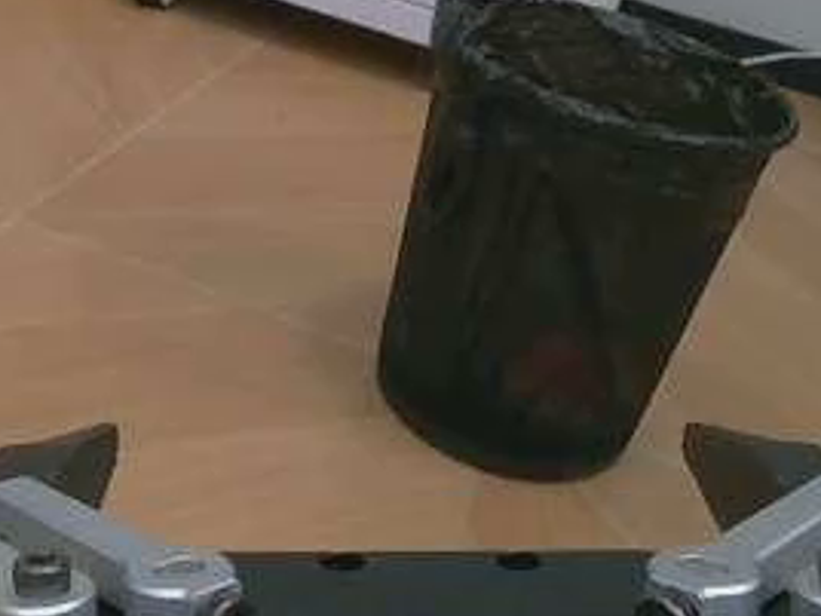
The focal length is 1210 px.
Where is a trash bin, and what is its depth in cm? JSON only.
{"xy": [598, 145], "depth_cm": 66.8}
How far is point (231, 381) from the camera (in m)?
0.82
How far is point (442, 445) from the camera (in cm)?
80.2
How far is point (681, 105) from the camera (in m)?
0.85
